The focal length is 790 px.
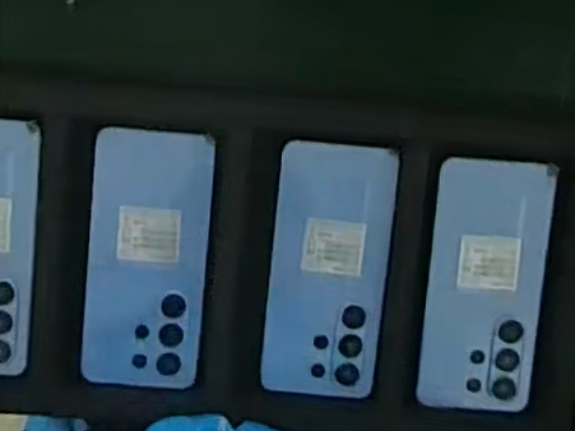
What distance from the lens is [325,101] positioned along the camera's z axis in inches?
20.58

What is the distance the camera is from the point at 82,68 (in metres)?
0.501

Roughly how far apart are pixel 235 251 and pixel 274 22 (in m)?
0.151

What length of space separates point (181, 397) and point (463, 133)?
0.253m

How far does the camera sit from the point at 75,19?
1.622ft

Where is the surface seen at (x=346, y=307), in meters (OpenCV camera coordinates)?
(0.039, 0.062, 0.532)

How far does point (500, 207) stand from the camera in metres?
0.535

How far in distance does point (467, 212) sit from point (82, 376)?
0.276 m

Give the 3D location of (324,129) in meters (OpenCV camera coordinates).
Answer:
(0.024, -0.056, 0.522)

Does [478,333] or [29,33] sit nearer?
[29,33]

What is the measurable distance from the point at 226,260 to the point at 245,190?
0.157ft

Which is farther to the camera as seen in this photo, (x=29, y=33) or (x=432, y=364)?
(x=432, y=364)

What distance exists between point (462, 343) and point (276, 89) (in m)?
0.210

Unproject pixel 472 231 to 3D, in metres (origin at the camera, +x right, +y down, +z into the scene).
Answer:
(0.121, 0.010, 0.531)

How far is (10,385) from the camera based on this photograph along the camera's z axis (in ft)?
1.698

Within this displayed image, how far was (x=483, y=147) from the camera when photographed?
529 mm

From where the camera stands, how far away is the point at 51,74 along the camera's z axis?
1.629 ft

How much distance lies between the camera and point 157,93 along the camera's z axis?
1.684ft

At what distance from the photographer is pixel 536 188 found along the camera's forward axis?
0.533 metres

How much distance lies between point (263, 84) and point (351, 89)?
2.27 inches
